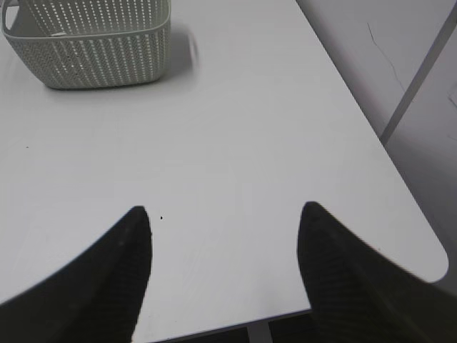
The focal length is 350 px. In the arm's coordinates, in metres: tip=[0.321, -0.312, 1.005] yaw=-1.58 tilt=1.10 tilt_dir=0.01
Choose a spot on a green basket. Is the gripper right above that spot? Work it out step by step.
Green basket: pixel (89, 43)
Going straight down, the gripper lands: below the image
Gap right in the image ≈ -0.163 m
Gap up in the image ≈ 0.318 m
Image right, in the arm's axes = (cos(yaw), sin(yaw)) = (cos(-1.58), sin(-1.58)) = (-0.009, -1.000)
Image up, in the arm's axes = (-sin(yaw), cos(yaw)) = (1.000, -0.009)
Move = gap right × image right + gap up × image up = -0.163 × (-0.009, -1.000) + 0.318 × (1.000, -0.009) = (0.319, 0.160) m
Target = tip + move = (0.321, -0.312) + (0.319, 0.160) = (0.640, -0.152) m
Distance to move = √(0.319² + 0.160²) = 0.357 m
Lined up (within 0.02 m)? 0.357 ≥ 0.02, so no
